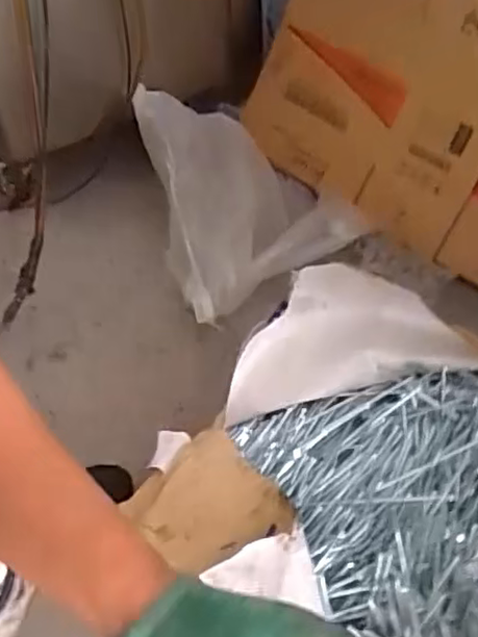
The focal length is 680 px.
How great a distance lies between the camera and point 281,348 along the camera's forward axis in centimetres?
82.3

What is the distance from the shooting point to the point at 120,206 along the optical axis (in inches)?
52.34

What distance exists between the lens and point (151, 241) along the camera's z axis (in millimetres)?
1343

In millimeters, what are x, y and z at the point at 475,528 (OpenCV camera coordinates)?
(243, 217, 672)

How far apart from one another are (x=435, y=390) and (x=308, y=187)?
0.628 meters

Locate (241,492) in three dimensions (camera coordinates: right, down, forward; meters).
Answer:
(0.002, 0.192, 0.725)

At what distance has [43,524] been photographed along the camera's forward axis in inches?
12.55

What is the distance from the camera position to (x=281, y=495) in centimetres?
68.7

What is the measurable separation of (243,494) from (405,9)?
1.006 meters

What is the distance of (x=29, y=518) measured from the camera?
319mm

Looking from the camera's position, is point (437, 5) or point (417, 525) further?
point (437, 5)

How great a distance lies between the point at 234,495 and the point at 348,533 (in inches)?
5.17

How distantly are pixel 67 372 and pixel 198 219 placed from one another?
388 millimetres

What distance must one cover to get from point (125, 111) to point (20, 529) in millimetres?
1010

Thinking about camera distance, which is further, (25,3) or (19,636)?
(25,3)

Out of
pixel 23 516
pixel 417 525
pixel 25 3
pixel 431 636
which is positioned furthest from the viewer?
pixel 25 3

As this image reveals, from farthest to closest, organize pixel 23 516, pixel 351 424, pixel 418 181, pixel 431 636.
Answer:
pixel 418 181 → pixel 351 424 → pixel 431 636 → pixel 23 516

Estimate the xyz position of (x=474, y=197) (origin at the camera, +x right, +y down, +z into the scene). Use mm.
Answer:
(375, -189, 1087)

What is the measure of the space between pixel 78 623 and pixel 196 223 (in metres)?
0.725

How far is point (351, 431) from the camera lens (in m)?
0.754

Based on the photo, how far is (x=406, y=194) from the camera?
121.3 cm

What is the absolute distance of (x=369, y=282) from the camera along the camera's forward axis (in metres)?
0.780

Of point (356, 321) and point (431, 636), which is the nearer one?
point (431, 636)
